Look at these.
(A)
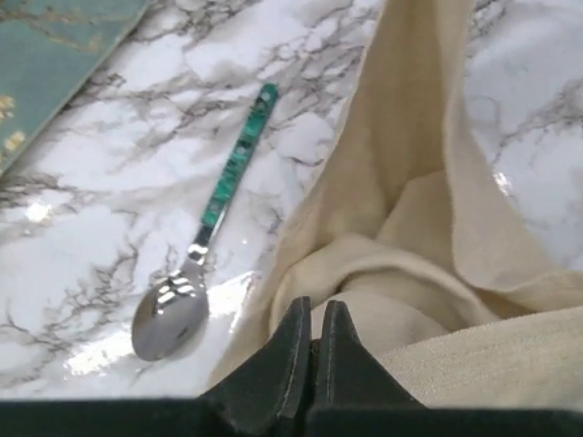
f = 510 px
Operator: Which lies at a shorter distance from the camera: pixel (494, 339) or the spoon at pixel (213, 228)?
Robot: pixel (494, 339)
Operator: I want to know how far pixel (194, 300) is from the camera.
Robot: 0.342 m
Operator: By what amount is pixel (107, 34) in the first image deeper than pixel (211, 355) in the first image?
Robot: 0.055 m
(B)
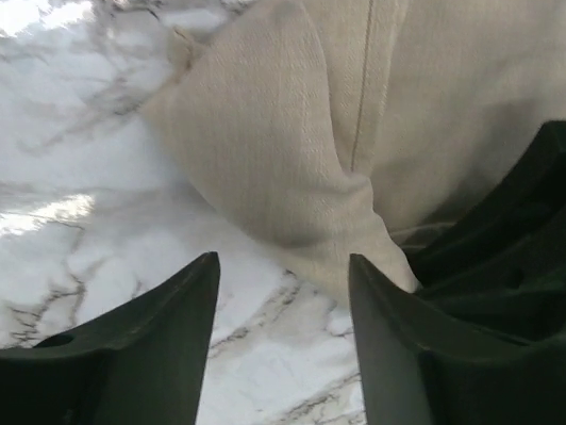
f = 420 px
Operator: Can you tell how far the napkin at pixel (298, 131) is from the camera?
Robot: 0.150 m
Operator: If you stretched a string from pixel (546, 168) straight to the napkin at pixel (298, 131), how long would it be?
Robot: 0.095 m
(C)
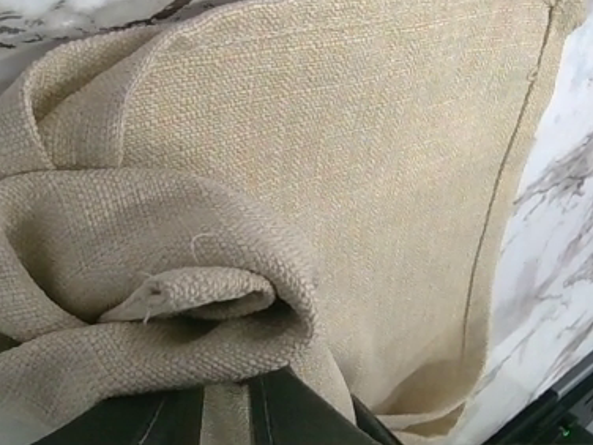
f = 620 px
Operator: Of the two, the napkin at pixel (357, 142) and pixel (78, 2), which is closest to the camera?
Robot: pixel (78, 2)
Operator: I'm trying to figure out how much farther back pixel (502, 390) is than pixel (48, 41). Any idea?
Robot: 0.268 m
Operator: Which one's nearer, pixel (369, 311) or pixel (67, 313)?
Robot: pixel (67, 313)
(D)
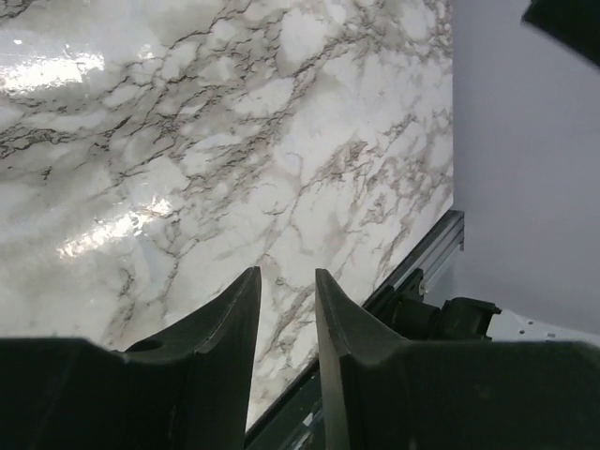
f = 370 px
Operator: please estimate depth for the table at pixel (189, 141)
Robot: 0.262 m
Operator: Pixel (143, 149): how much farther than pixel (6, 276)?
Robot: 0.045 m
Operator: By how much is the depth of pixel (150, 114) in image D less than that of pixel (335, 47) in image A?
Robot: 0.164 m
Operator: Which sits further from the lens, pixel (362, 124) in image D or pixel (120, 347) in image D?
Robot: pixel (362, 124) in image D
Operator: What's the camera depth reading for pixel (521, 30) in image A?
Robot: 0.399 m
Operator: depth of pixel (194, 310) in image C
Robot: 0.109 m
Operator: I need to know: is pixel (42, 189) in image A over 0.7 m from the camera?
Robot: nope
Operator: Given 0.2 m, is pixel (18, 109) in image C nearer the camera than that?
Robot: yep
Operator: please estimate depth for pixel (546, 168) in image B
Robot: 0.153 m
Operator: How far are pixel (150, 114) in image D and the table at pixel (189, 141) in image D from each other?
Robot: 0.032 m
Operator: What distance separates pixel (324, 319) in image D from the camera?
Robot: 0.093 m
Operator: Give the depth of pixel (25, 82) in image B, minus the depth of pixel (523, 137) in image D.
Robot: -0.474 m
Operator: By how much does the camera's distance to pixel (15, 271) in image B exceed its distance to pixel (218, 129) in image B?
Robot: 0.024 m
